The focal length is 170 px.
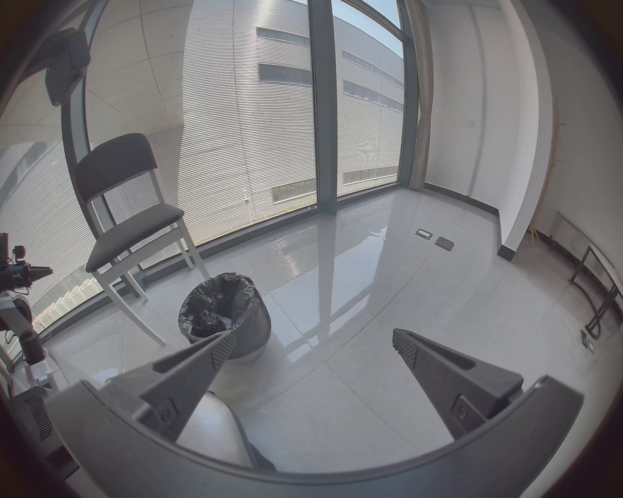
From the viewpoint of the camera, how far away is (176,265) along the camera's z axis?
0.85 m

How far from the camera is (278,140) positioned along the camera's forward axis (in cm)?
101.9

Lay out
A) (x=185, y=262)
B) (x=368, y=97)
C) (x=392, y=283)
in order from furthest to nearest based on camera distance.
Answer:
(x=368, y=97)
(x=185, y=262)
(x=392, y=283)

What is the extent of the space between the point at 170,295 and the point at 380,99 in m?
2.44

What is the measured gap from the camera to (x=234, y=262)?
933 mm

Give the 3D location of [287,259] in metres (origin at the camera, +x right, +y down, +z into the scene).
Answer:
(-0.133, 0.062, 0.938)

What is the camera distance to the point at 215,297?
448 mm

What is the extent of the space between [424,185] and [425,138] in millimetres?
685

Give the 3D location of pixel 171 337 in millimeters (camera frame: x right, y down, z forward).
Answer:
(-593, 378, 535)

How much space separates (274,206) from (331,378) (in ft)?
3.72

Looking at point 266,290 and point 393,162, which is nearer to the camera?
point 266,290

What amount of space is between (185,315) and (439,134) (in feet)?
9.59

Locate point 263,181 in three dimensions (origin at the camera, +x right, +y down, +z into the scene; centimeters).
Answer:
(-32.8, -46.7, 110.3)

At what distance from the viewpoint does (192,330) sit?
0.35m

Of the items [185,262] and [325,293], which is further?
[185,262]

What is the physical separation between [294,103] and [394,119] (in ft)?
4.55

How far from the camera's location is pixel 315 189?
4.573ft

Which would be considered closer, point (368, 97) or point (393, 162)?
point (368, 97)

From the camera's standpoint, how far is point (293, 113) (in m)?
0.98

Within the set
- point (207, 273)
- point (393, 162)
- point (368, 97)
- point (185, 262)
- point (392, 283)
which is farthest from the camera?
point (393, 162)

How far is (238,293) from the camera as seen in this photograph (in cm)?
45.4

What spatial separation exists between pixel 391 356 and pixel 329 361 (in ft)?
0.69

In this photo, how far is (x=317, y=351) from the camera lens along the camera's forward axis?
51.3 centimetres
